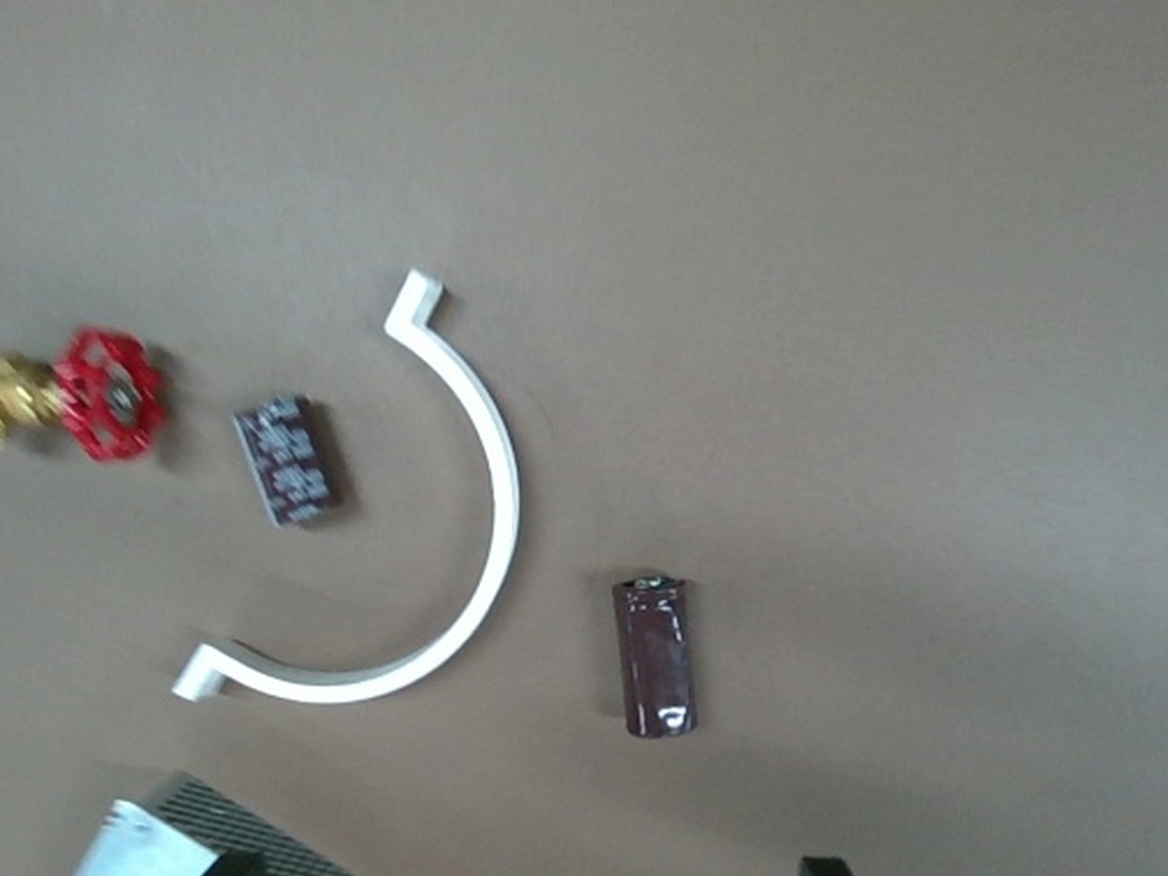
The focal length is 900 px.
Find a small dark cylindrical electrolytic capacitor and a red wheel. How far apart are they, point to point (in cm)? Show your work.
Small dark cylindrical electrolytic capacitor: at (645, 603), depth ≈ 35.9 cm
Red wheel: at (110, 381), depth ≈ 33.5 cm
Difference in the image plane ≈ 21.9 cm
Depth difference = 35.9 − 33.5 = 2.4 cm
Total distance = √(difference in the image plane² + depth difference²) = √(21.9² + 2.4²) = 22.0 cm
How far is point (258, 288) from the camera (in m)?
0.364
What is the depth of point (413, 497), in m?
0.376
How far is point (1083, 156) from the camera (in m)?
0.345
